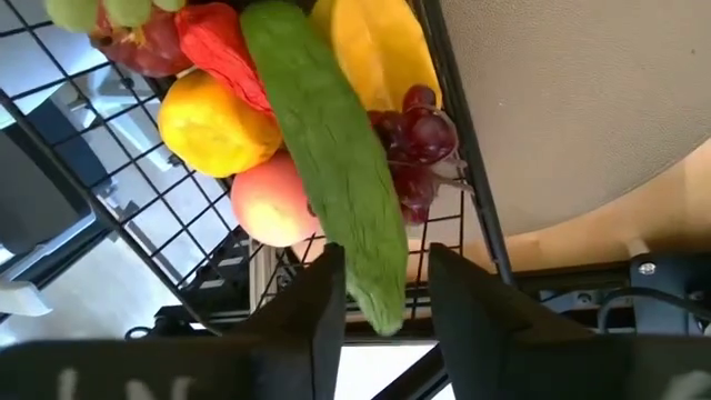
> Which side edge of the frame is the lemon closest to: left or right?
left
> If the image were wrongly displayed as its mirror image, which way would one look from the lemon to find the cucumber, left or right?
left
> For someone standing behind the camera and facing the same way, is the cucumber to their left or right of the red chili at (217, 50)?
right
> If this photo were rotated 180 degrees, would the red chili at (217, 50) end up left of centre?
no
